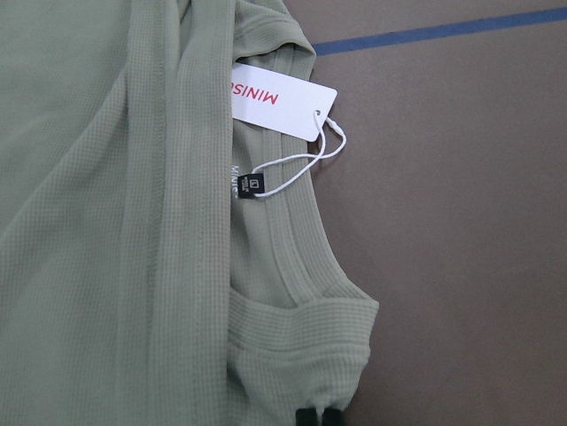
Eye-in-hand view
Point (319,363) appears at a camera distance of 0.17 m.
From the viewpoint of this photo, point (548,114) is 0.24 m away.
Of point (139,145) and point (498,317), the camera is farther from point (139,145).
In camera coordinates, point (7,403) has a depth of 0.19 m.
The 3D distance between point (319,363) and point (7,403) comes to 0.15 m.
